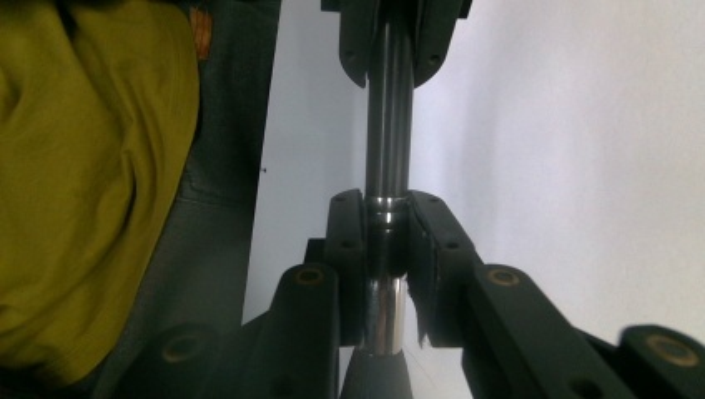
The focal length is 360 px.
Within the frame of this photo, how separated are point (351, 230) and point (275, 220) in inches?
3.89

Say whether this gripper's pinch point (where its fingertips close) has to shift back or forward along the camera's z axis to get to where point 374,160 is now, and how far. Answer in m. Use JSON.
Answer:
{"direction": "back", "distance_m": 0.022}

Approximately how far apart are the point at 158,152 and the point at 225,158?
1.76 inches

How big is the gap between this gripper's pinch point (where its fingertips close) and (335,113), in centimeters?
7.9

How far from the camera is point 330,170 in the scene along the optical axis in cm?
17.3

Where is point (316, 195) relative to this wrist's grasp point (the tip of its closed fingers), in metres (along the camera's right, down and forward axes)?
(-0.026, -0.008, 0.060)

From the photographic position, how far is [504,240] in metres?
0.165

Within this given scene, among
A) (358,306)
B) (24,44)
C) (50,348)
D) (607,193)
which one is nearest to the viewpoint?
(358,306)

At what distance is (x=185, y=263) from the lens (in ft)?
0.837

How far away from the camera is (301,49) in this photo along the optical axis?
0.177 meters

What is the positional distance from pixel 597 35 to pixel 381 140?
0.478 feet

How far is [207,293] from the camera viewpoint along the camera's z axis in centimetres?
26.0

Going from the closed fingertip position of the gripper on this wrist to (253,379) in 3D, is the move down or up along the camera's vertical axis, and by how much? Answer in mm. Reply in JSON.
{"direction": "down", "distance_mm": 17}

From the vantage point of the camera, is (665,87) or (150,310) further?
(150,310)

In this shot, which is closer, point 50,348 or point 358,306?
point 358,306

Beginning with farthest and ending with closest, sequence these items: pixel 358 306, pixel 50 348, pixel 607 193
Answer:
pixel 50 348 > pixel 607 193 > pixel 358 306

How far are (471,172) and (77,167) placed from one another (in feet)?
0.763

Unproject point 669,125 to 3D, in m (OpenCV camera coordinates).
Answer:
(0.143, -0.033, 0.162)

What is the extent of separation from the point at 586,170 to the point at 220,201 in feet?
0.745

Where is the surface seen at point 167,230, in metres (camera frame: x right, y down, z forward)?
(-0.130, 0.022, 0.253)

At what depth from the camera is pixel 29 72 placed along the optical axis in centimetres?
21.7

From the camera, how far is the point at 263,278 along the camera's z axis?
172mm

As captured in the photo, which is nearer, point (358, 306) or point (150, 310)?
point (358, 306)

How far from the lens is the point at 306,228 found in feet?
0.565

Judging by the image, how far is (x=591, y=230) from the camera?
0.533ft

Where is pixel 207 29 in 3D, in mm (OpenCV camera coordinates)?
(-120, -140, 298)

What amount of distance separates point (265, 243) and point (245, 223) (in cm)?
10.5
